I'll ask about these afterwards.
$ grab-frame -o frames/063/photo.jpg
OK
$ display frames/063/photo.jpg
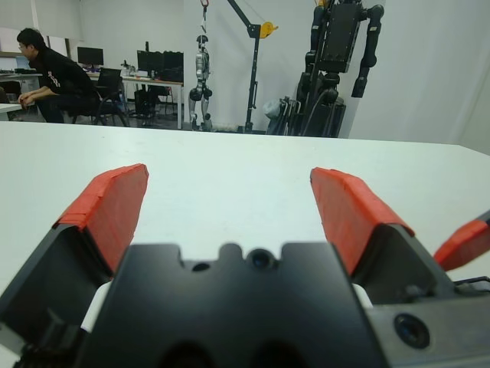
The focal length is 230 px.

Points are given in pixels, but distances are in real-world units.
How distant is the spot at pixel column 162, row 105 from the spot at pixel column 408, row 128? about 408 centimetres
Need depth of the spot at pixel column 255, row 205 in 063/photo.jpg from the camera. about 34 centimetres
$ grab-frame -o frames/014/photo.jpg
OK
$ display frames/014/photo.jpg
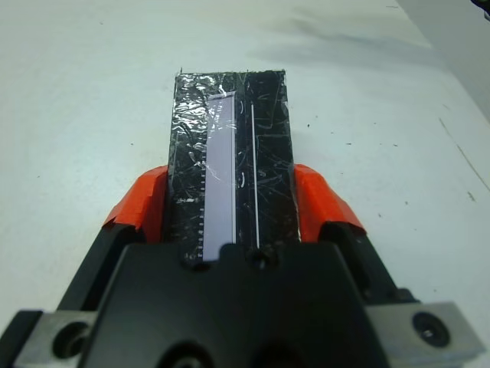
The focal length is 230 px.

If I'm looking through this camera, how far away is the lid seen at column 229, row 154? about 12 centimetres
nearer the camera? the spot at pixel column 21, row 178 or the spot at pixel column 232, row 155 the spot at pixel column 232, row 155
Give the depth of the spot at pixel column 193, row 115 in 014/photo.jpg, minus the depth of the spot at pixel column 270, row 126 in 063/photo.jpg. -411 centimetres
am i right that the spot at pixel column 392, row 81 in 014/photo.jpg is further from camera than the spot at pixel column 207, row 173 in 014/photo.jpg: yes
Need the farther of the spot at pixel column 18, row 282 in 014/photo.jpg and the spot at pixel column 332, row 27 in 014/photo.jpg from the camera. the spot at pixel column 332, row 27 in 014/photo.jpg
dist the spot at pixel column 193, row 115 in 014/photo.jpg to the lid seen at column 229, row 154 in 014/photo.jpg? about 3 centimetres
